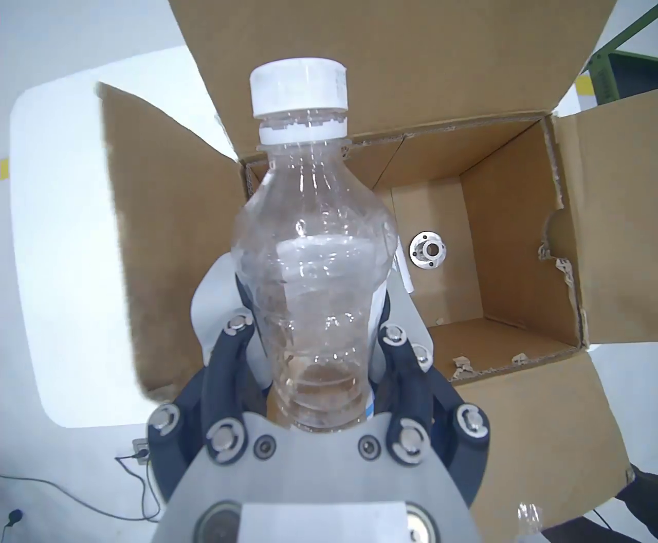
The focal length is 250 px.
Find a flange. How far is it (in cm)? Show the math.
Position in the image: (427, 250)
Edge pixels: (427, 231), (427, 269)
Size in the image = 269 - 231 = 38 px
Actual size ≈ 5.7 cm
Distance = focal length · actual size / size in the image = 250 · 5.7 / 38 = 37.5 cm
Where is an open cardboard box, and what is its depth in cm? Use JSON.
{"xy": [514, 256], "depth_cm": 29.8}
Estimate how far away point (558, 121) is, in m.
0.215
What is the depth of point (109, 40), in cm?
37.7
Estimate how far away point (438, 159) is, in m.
0.290
